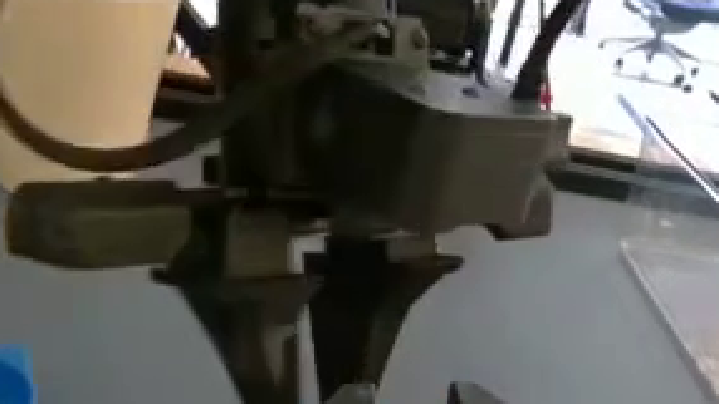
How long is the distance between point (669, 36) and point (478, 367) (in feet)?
15.540

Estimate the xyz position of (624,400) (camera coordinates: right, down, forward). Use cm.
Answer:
(14.8, 11.1, 44.6)

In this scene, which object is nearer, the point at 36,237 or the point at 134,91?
the point at 36,237

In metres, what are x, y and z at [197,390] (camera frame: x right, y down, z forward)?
(-0.079, 0.093, 0.391)

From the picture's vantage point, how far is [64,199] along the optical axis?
8.34 inches

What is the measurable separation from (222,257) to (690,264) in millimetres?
494

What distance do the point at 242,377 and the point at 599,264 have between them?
0.420m

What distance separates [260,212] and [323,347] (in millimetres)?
71

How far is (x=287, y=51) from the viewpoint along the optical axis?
22.3 centimetres

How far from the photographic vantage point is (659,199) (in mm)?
626

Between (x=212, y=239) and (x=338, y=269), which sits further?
(x=338, y=269)

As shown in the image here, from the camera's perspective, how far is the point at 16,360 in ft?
1.077

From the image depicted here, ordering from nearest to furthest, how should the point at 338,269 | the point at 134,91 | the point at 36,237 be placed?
the point at 36,237
the point at 338,269
the point at 134,91

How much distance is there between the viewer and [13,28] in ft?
1.557

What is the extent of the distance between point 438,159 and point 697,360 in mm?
370

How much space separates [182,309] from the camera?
45.5 cm

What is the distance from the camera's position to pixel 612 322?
527 mm

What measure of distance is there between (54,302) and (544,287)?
31.5cm

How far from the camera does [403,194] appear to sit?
0.204 meters

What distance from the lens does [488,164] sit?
20.6cm

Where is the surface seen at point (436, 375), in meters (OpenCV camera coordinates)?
(0.042, 0.095, 0.438)

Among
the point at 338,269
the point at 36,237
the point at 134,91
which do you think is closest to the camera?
the point at 36,237
